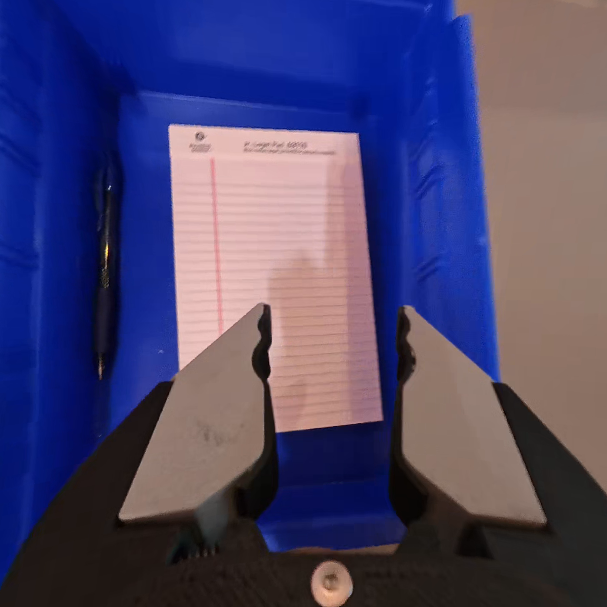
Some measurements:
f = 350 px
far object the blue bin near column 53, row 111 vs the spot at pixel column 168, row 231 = The spot at pixel column 168, row 231
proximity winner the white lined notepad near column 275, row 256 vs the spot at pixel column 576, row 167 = The white lined notepad near column 275, row 256
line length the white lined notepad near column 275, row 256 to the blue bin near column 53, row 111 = 0.133 m
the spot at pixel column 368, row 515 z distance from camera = 0.172 m
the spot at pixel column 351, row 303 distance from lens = 0.239 m
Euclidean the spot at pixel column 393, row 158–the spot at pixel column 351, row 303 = 0.100 m
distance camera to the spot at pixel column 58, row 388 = 0.187 m
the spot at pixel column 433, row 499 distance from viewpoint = 0.061 m
